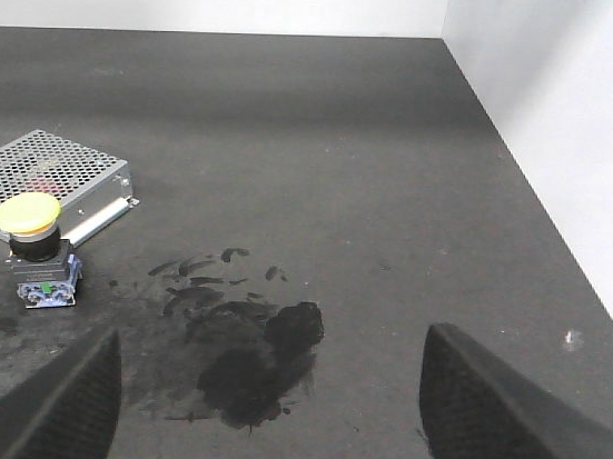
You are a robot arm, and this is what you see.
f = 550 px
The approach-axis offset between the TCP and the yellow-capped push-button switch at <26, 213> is 8.7 in.
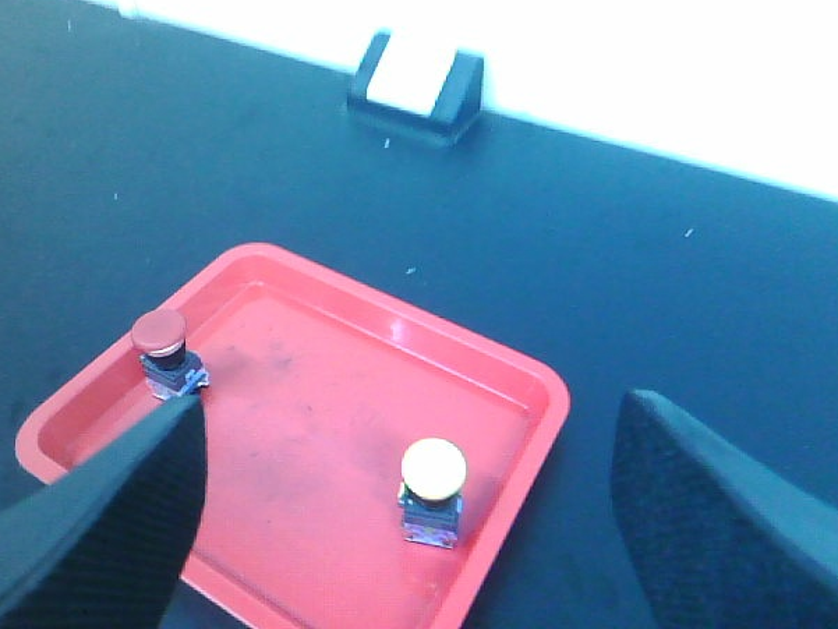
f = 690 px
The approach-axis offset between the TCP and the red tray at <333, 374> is 15.4 in.
